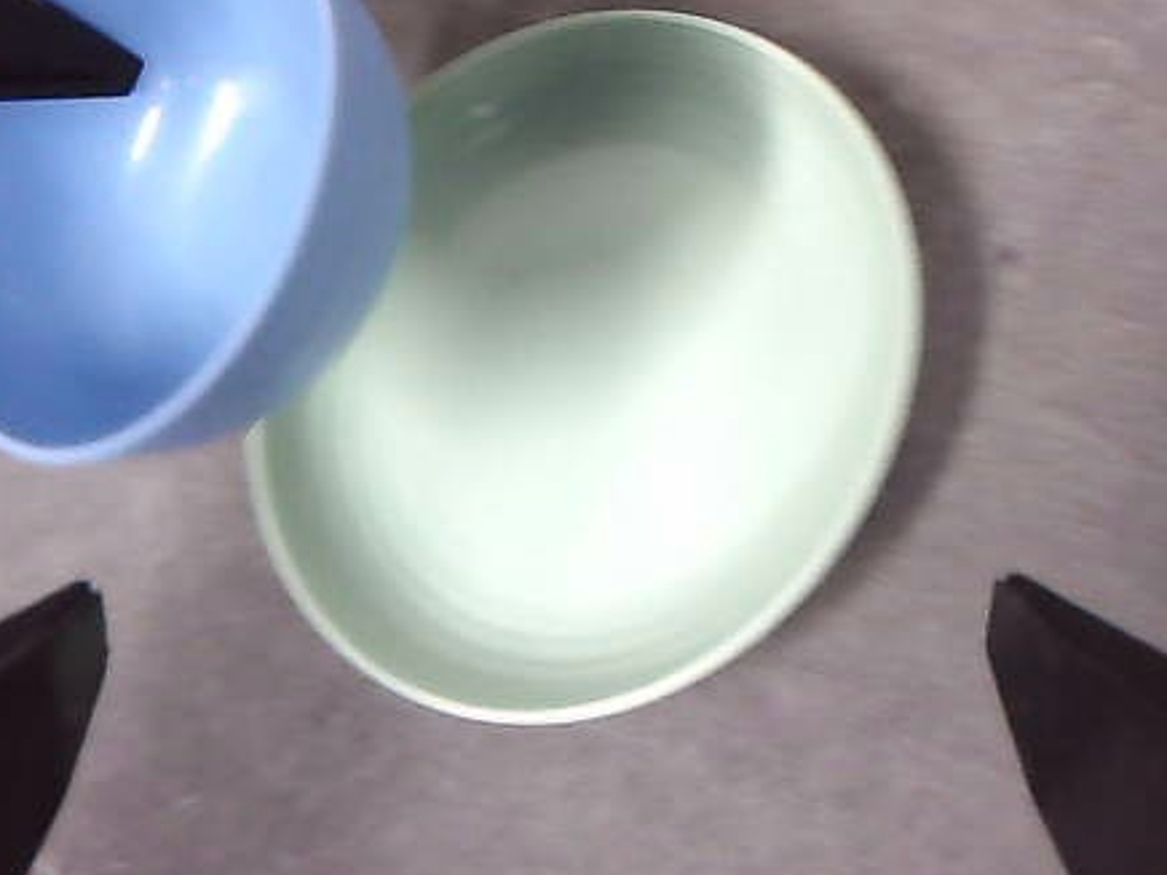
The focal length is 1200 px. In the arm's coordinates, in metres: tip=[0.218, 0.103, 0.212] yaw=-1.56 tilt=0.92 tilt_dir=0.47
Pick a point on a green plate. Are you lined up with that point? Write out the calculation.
Green plate: at (598, 440)
Going straight down, the gripper lands at: (970, 764)
Gap right in the image ≈ -0.086 m
Gap up in the image ≈ 0.087 m
Image right, in the arm's axes = (cos(yaw), sin(yaw)) = (cos(-1.56), sin(-1.56)) = (0.011, -1.000)
Image up, in the arm's axes = (-sin(yaw), cos(yaw)) = (1.000, 0.011)
Move = gap right × image right + gap up × image up = -0.086 × (0.011, -1.000) + 0.087 × (1.000, 0.011) = (0.086, 0.087) m
New position = tip + move = (0.218, 0.103) + (0.086, 0.087) = (0.304, 0.190) m
Distance to move = √(0.086² + 0.087²) = 0.122 m
Lined up (within 0.02 m)? 0.122 ≥ 0.02, so no
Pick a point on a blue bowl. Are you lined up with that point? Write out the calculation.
Blue bowl: at (159, 252)
Going straight down, the gripper lands at: (970, 764)
Gap right in the image ≈ -0.186 m
Gap up in the image ≈ 0.136 m
Image right, in the arm's axes = (cos(yaw), sin(yaw)) = (cos(-1.56), sin(-1.56)) = (0.011, -1.000)
Image up, in the arm's axes = (-sin(yaw), cos(yaw)) = (1.000, 0.011)
Move = gap right × image right + gap up × image up = -0.186 × (0.011, -1.000) + 0.136 × (1.000, 0.011) = (0.134, 0.187) m
New position = tip + move = (0.218, 0.103) + (0.134, 0.187) = (0.352, 0.290) m
Distance to move = √(0.134² + 0.187²) = 0.230 m
Lined up (within 0.02 m)? 0.230 ≥ 0.02, so no
